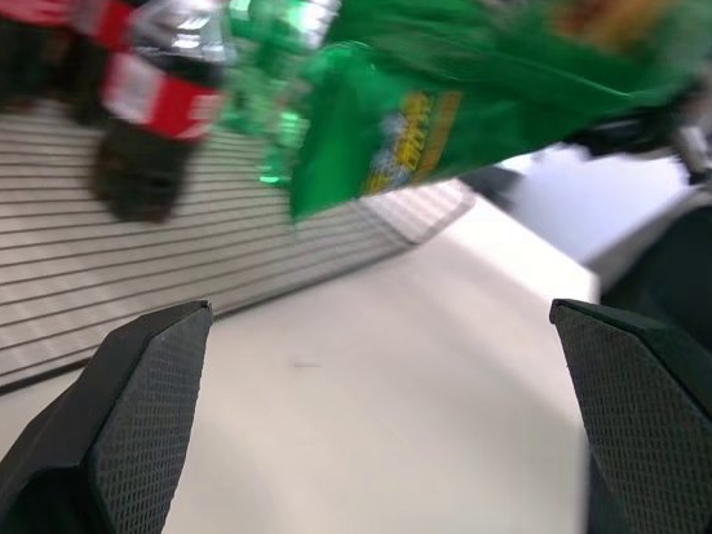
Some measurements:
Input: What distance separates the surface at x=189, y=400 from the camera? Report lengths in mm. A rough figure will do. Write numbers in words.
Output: eighty-nine millimetres
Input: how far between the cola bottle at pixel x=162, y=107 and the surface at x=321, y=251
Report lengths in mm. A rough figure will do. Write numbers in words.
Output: one hundred sixty-seven millimetres
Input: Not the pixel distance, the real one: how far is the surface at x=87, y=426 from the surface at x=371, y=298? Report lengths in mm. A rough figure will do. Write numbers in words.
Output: three hundred twenty-three millimetres
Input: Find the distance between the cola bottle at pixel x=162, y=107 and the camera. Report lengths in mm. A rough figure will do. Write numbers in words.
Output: two hundred sixty-five millimetres
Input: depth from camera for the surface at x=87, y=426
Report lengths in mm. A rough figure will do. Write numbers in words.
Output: fifty-nine millimetres
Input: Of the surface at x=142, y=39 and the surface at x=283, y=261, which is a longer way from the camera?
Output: the surface at x=283, y=261
